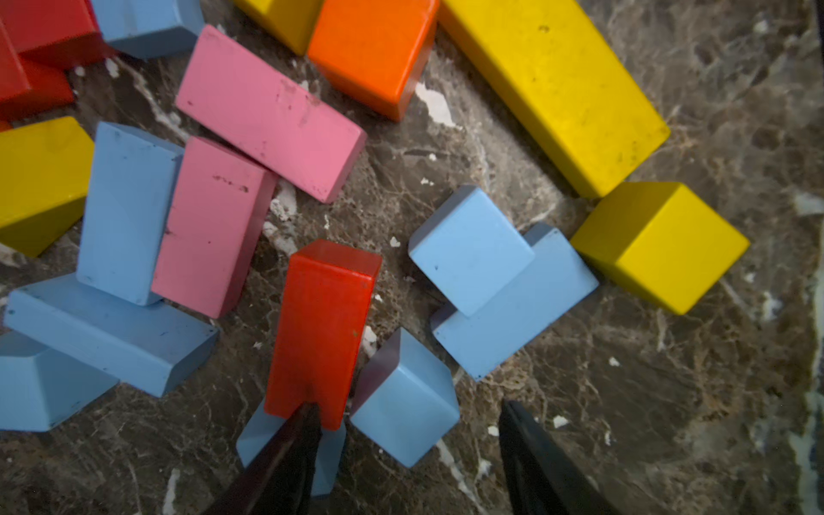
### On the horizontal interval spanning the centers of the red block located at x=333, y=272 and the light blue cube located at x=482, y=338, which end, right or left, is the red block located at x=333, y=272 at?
left

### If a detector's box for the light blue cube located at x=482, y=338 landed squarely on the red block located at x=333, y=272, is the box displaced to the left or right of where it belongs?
left

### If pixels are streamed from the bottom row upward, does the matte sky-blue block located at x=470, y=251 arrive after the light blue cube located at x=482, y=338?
yes

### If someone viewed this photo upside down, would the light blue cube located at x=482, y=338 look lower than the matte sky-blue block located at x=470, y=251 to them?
no

